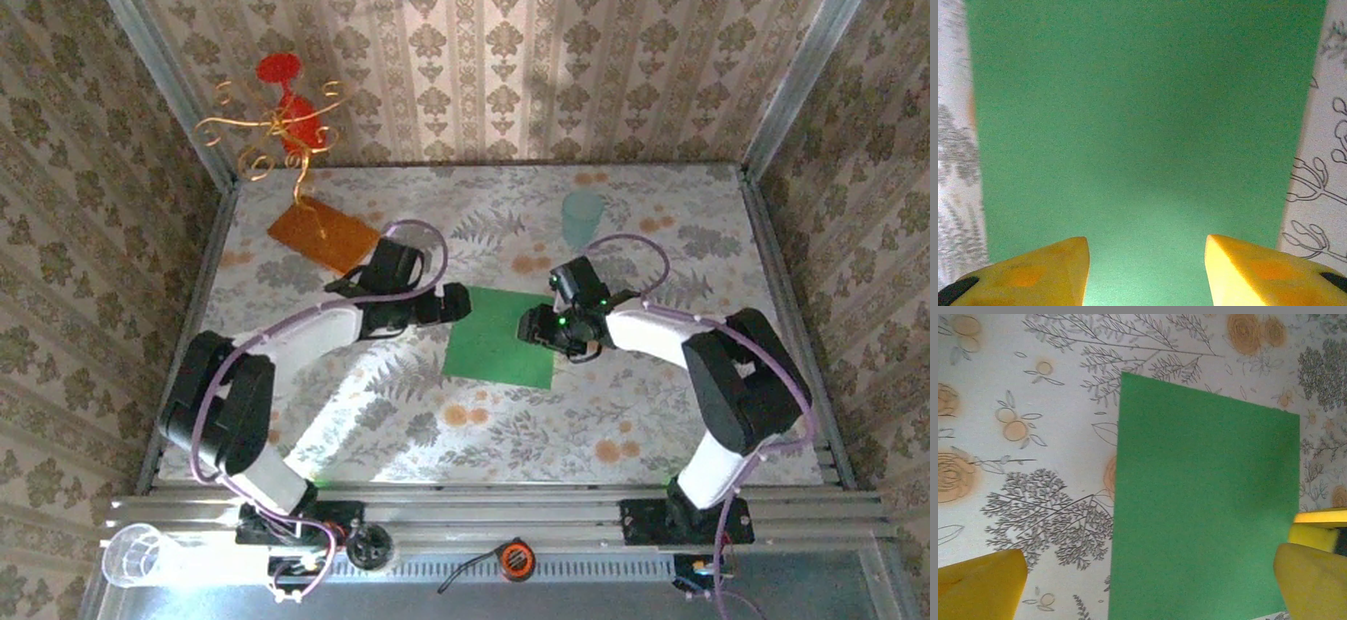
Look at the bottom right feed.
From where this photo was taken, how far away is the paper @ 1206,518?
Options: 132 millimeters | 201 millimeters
201 millimeters
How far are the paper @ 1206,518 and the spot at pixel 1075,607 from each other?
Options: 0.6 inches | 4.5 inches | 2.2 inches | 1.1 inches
4.5 inches
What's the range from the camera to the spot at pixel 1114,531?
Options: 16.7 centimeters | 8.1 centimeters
16.7 centimeters
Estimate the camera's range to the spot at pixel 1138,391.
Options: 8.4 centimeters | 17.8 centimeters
17.8 centimeters
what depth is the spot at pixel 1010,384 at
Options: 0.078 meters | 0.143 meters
0.143 meters
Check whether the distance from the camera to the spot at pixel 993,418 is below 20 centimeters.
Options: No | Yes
Yes
